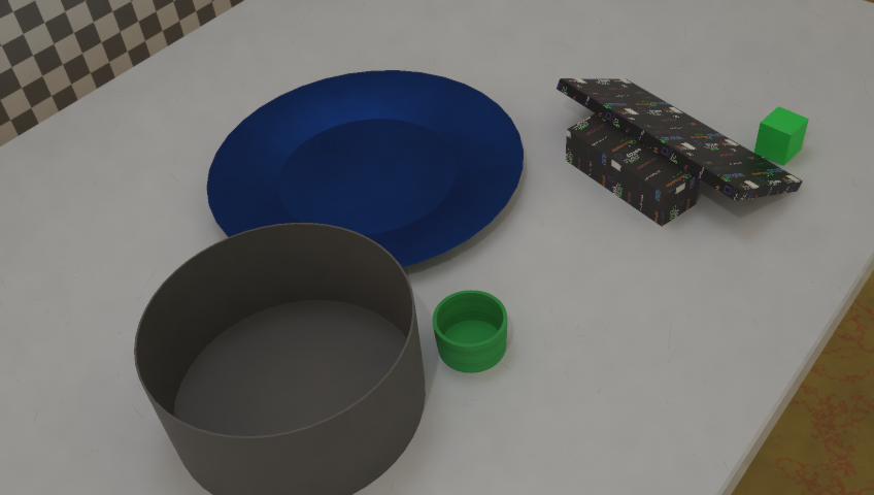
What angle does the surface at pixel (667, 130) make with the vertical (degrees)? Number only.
65
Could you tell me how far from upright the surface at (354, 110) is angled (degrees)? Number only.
71
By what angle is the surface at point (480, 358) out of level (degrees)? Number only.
87
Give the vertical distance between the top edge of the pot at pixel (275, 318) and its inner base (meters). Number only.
0.067
